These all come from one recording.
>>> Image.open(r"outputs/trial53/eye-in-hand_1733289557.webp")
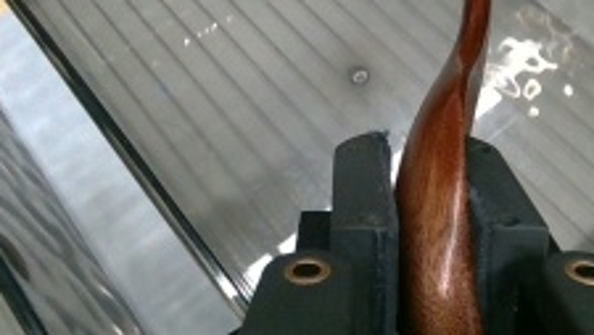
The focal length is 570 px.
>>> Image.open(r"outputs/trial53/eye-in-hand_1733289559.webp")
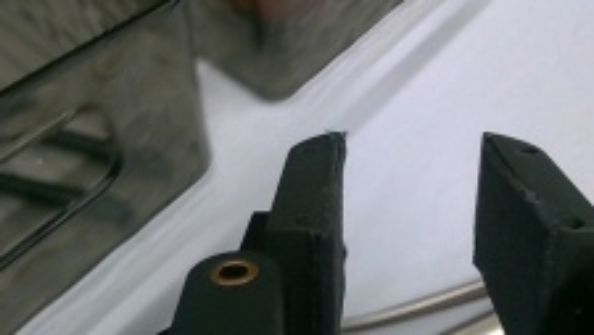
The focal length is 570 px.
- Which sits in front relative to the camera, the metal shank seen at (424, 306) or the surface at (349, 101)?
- the metal shank seen at (424, 306)
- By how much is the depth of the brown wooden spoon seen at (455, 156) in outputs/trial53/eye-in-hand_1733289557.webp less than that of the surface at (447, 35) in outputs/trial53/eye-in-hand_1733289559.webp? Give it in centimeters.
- 16.6 cm
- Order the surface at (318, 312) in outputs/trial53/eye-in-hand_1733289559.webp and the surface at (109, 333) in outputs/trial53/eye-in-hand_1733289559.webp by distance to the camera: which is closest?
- the surface at (318, 312) in outputs/trial53/eye-in-hand_1733289559.webp
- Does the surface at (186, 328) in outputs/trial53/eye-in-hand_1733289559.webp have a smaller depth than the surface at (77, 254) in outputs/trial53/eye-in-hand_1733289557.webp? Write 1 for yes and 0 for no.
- 1
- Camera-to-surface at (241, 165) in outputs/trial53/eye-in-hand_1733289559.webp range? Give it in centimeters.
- around 21.1 cm
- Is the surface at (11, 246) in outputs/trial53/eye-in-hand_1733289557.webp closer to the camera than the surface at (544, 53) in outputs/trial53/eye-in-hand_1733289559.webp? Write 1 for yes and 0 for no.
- 1
